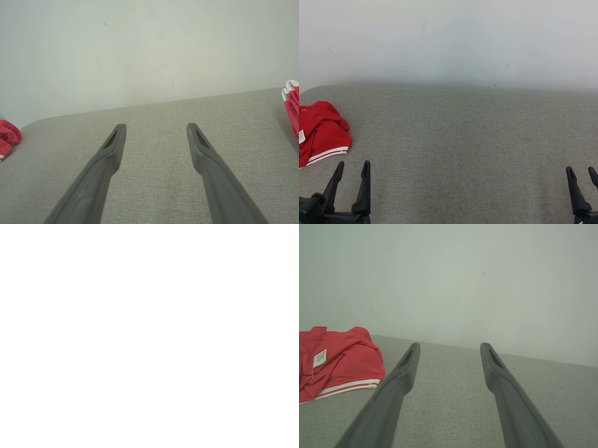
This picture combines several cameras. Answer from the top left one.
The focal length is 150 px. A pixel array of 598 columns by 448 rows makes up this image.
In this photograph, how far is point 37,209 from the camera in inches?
9.64

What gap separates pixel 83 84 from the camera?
64.8 cm

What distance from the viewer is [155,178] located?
0.227 meters

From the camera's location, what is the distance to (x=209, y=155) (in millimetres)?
77

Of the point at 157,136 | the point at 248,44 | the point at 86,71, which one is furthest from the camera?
the point at 86,71

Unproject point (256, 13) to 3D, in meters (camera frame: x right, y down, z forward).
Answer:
(0.291, -0.268, 0.382)

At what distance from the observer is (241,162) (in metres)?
0.208

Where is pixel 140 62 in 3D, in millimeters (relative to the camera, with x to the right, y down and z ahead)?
(-31, -176, 538)

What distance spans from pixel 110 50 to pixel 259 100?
0.482 metres

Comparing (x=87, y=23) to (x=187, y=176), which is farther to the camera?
(x=87, y=23)

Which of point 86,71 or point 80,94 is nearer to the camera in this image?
point 86,71

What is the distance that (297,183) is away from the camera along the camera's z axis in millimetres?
165

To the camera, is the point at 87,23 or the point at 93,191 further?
the point at 87,23

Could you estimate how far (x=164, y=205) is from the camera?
0.193 meters

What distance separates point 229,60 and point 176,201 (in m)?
0.448

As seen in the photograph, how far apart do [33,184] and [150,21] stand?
496 mm

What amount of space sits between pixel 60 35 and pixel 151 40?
0.333 metres

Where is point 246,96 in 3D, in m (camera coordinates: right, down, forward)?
(0.235, -0.038, 0.352)

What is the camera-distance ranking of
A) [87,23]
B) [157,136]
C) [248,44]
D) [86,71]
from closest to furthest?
[157,136] → [248,44] → [87,23] → [86,71]

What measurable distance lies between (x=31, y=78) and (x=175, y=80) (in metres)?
0.636

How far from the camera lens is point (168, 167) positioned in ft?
0.772

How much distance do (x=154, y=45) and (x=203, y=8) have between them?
0.578ft

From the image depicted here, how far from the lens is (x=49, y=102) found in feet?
2.472
